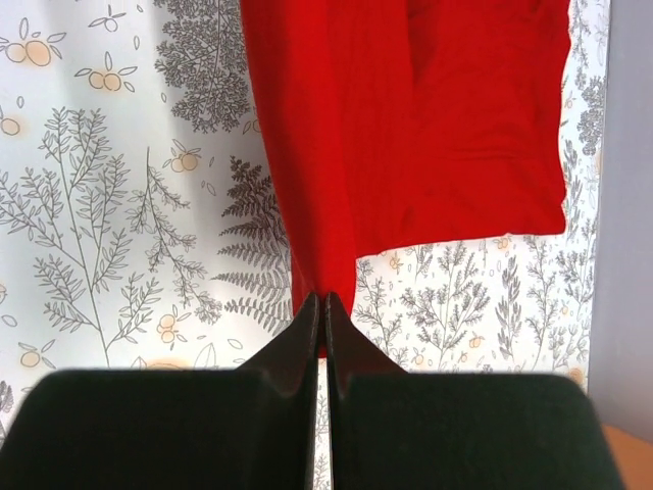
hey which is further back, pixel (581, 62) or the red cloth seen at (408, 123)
Pixel (581, 62).
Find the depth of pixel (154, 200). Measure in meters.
0.250 meters.
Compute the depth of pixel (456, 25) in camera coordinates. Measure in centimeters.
31.0 centimeters.
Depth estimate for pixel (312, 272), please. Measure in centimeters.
15.1 centimeters.
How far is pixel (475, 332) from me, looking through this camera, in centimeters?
38.6 centimeters.
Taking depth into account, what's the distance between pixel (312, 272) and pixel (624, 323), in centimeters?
47.0 centimeters.
